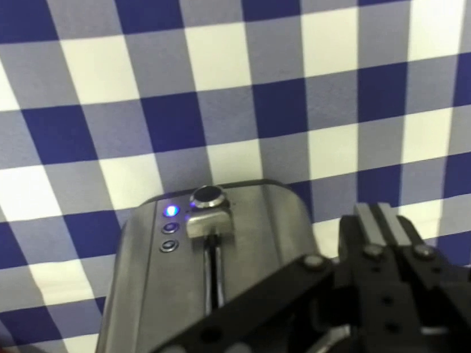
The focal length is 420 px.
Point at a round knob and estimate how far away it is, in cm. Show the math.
Location: (209, 197)
Edge pixels: (191, 198), (225, 195)
Span in the image = sqrt((225 - 191)^2 + (198 - 195)^2) = 34 px
Actual span: about 2.4 cm
Distance = focal length * actual span / span in the image = 420 * 2.4 / 34 = 29.6 cm
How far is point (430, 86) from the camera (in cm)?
33.0
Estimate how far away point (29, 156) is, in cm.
31.0
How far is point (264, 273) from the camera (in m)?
0.24
